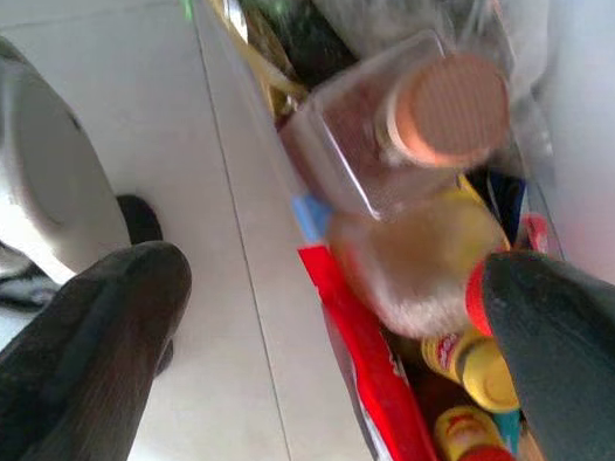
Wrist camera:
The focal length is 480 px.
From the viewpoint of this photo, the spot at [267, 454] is 23.1 in away.
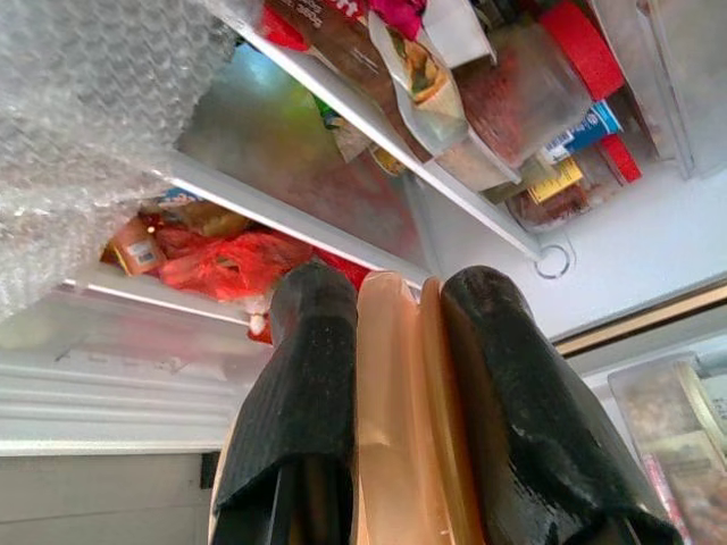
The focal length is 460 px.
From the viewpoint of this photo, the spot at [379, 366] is 3.0 in away.
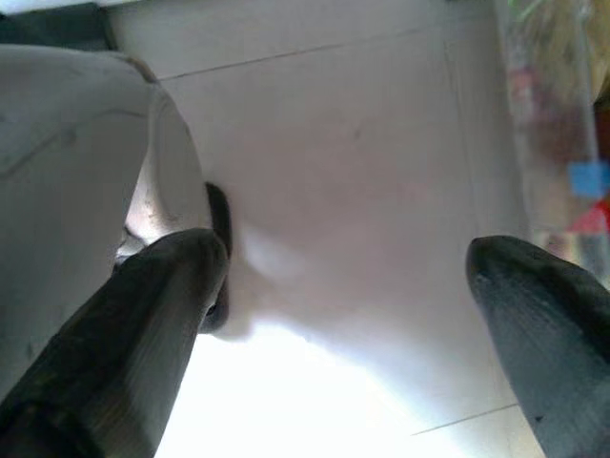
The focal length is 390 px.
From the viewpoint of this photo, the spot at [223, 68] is 21.1 in away.
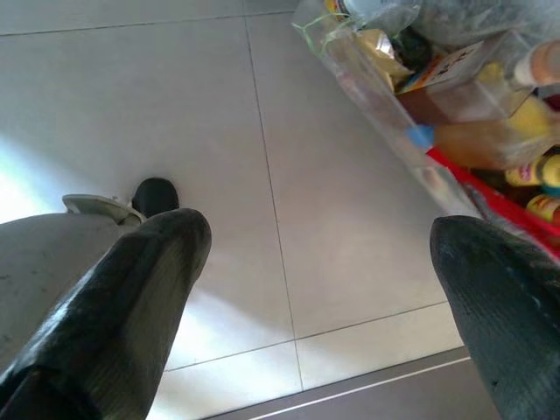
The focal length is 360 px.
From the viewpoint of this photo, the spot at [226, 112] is 25.3 in away.
